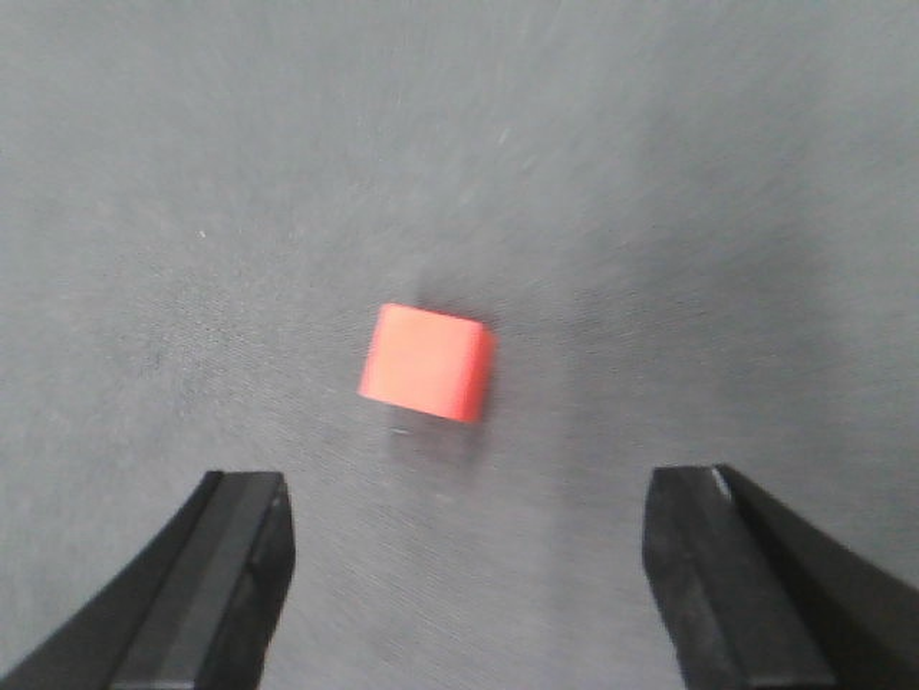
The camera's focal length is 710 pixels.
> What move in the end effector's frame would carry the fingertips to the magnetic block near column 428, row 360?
Left by 0.4 inches, down by 1.3 inches and forward by 5.1 inches.
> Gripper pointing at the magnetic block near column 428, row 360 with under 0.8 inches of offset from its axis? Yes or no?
No.
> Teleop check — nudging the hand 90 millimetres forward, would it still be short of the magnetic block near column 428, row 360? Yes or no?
Yes.
